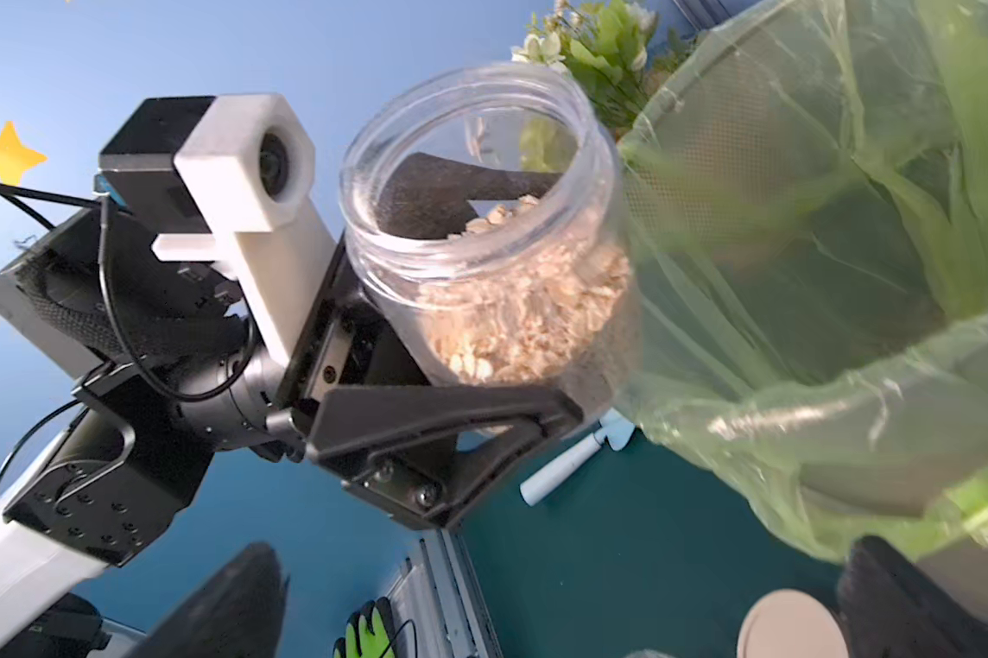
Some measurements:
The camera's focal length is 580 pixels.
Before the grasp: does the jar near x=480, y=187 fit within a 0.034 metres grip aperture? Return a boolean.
false
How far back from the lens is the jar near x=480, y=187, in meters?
0.191 metres
